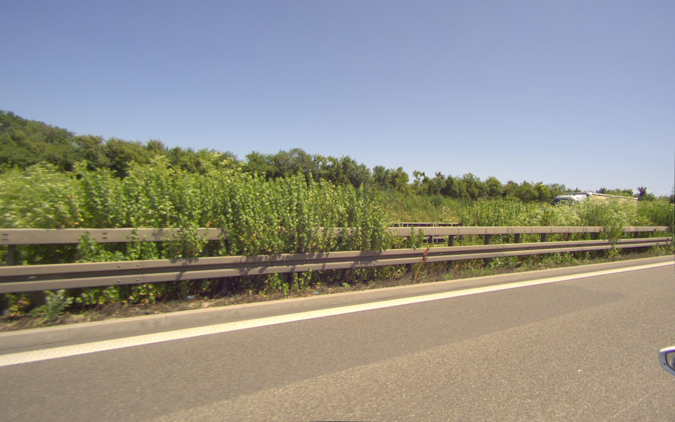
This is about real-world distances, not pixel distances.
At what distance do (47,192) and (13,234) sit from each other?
0.82m

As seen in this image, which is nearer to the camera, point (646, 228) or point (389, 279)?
point (389, 279)

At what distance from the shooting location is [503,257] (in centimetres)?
915

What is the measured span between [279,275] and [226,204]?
4.82ft

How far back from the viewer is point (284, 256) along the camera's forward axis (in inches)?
231

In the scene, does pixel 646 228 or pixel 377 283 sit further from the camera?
pixel 646 228

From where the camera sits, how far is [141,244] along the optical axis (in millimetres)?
5232

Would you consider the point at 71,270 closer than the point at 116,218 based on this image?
Yes

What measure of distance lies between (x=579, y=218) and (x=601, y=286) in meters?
6.11

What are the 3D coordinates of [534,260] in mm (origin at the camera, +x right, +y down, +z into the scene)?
(5325, 1243, 9492)

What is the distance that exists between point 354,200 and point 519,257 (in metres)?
6.15

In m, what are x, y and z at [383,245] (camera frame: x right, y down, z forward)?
(0.87, 0.62, 7.04)

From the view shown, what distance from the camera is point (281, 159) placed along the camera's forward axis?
109 feet

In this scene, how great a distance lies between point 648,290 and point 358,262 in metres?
5.94

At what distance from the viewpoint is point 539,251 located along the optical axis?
9.98 metres

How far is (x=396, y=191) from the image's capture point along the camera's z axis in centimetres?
4121

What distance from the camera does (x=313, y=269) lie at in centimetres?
668

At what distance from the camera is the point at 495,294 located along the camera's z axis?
21.0 feet

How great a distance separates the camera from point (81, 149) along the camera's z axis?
25.3m

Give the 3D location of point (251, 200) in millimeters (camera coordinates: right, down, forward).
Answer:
(-1398, -197, 5448)

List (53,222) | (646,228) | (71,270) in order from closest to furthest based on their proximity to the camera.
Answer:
(71,270) → (53,222) → (646,228)

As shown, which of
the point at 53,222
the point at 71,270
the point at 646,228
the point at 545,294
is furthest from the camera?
the point at 646,228

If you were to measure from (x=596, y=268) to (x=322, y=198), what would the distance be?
8271 millimetres
